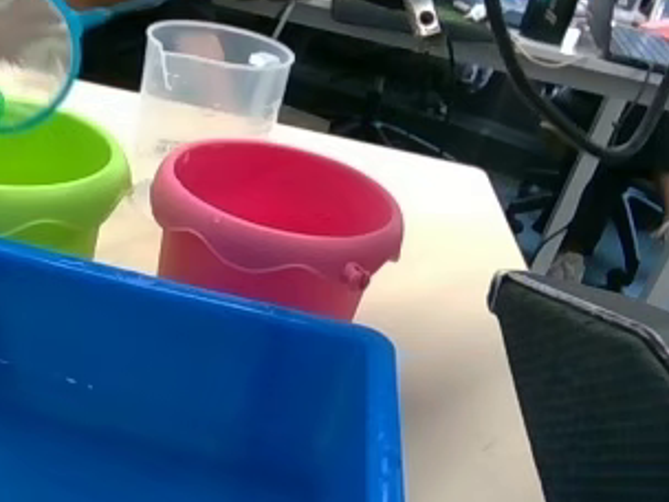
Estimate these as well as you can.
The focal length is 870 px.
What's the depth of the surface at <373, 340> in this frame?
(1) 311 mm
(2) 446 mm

1

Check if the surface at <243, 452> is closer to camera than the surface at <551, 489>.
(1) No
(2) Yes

1

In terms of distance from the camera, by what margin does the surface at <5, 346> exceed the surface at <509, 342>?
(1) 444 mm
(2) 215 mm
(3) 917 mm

2

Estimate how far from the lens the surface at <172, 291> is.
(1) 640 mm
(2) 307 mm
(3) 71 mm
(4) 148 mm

2

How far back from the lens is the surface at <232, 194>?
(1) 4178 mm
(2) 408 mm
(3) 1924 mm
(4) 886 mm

2

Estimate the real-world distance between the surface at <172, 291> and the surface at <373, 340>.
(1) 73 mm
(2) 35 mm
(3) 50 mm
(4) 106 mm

1

